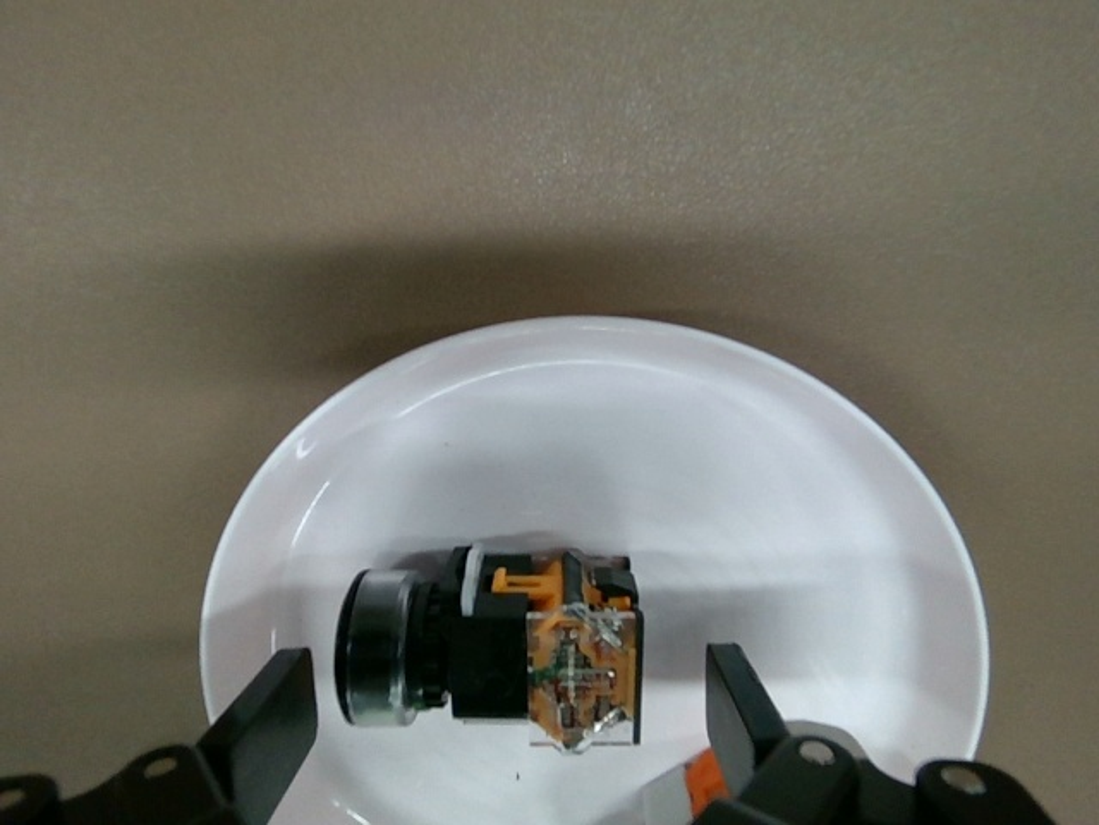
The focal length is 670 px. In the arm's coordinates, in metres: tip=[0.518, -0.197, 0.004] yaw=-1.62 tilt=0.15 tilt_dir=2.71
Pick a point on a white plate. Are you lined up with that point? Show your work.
White plate: pixel (780, 531)
Where the gripper would land: (509, 657)
Error right in the picture: about 0.066 m
Error up in the picture: about 0.031 m
Picture right, in the arm's axes = (cos(yaw), sin(yaw)) = (cos(-1.62), sin(-1.62)) = (-0.049, -0.999)
Picture up, in the arm's axes = (-sin(yaw), cos(yaw)) = (0.999, -0.049)
Move = error right * picture right + error up * picture up = 0.066 * (-0.049, -0.999) + 0.031 * (0.999, -0.049) = (0.028, -0.067) m
Goal = tip + move = (0.518, -0.197) + (0.028, -0.067) = (0.546, -0.264) m
Distance to move = sqrt(0.028^2 + (-0.067)^2) = 0.073 m
Lined up (within 0.02 m)? 0.073 >= 0.02, so no
